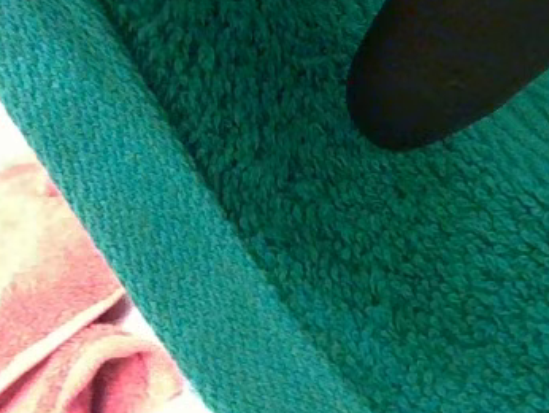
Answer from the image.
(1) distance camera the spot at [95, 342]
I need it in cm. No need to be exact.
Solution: Looks like 25 cm.
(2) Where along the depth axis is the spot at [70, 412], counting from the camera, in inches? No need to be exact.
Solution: The camera is 9 in from the spot at [70, 412].
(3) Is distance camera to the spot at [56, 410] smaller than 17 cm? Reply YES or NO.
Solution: NO
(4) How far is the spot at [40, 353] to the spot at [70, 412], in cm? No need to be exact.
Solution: Around 4 cm.
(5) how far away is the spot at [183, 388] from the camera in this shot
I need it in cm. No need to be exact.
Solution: The spot at [183, 388] sits about 24 cm away.
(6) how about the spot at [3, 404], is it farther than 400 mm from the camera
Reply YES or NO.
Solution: NO
